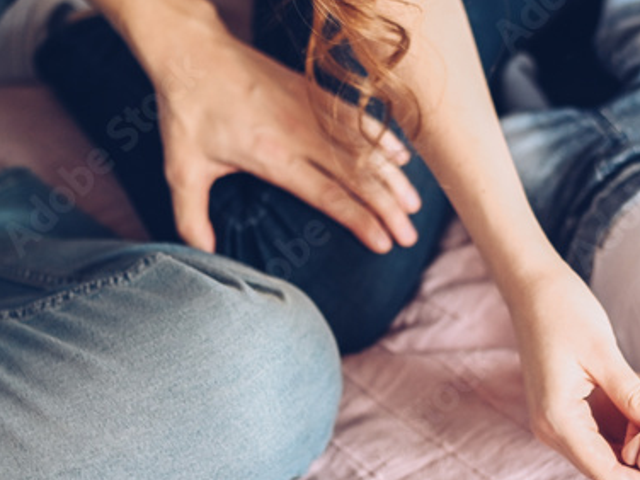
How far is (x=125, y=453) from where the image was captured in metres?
0.83

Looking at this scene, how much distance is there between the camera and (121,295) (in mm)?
885

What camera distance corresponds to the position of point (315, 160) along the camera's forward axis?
978 millimetres

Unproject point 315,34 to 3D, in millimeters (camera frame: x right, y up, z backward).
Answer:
(-2, 149, -825)

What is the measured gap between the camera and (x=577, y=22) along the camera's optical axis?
117 centimetres

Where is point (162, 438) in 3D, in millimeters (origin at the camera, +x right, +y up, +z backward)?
(-110, -142, -835)

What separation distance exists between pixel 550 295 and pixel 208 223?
333 millimetres

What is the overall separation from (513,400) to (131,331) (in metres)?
0.31

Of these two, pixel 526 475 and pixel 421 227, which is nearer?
pixel 526 475

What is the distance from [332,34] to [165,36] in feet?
0.47

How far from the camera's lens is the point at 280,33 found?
1.06 meters

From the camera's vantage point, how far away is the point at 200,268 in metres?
0.90

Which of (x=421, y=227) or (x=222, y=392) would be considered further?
(x=421, y=227)

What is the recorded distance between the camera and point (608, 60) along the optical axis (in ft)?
3.59

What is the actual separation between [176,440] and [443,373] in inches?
9.7

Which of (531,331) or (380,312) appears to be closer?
(531,331)

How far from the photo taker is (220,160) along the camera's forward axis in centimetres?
100

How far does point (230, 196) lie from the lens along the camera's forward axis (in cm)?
103

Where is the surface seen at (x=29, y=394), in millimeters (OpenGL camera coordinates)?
(-203, -109, -841)

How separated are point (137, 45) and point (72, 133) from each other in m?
0.23

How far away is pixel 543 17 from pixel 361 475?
1.72 ft
